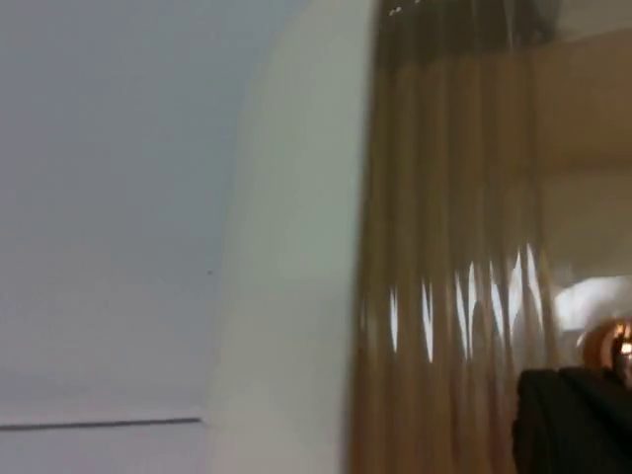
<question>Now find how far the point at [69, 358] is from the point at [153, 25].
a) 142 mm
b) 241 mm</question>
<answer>b</answer>
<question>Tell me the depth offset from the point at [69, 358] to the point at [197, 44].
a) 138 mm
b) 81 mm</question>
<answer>b</answer>
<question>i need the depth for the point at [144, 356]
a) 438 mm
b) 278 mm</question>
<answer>a</answer>
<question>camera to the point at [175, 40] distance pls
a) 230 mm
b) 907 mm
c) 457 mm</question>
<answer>c</answer>
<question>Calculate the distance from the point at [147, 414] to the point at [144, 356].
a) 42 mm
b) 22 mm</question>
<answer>a</answer>
